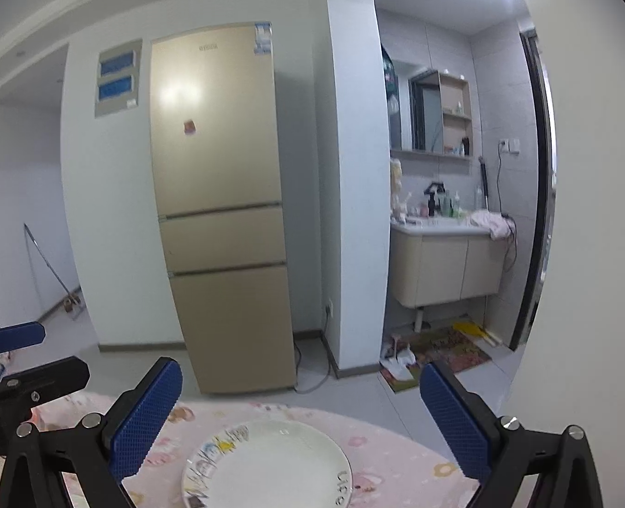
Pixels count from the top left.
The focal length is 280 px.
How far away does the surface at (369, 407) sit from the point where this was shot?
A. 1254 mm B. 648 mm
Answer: A. 1254 mm
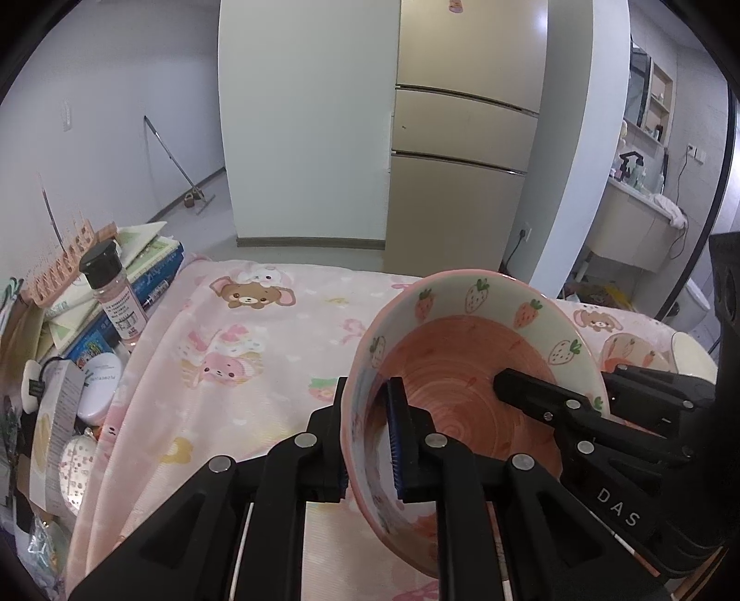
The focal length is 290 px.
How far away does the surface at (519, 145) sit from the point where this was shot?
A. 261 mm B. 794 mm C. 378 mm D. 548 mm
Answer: B. 794 mm
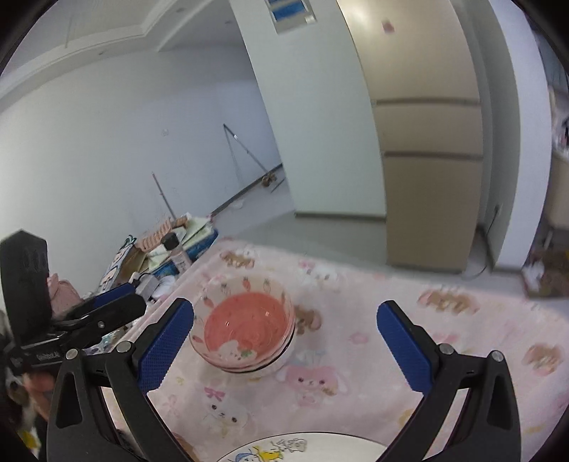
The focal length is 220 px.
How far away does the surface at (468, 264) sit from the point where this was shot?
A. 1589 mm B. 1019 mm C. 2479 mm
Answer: B. 1019 mm
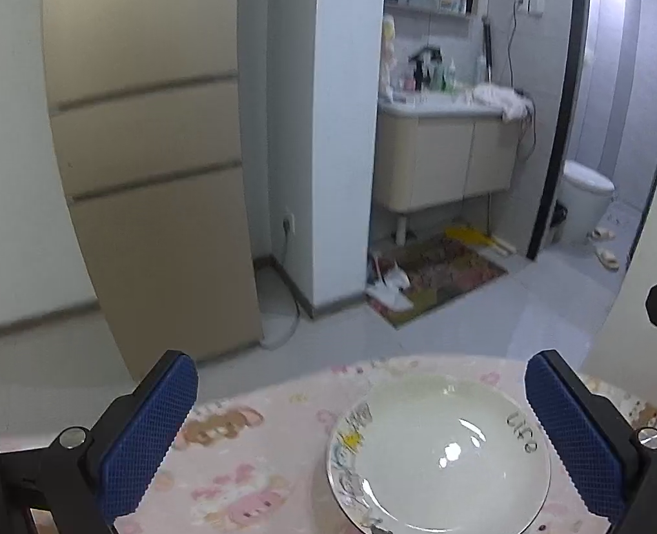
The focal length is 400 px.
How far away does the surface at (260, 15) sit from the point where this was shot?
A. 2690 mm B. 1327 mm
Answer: B. 1327 mm
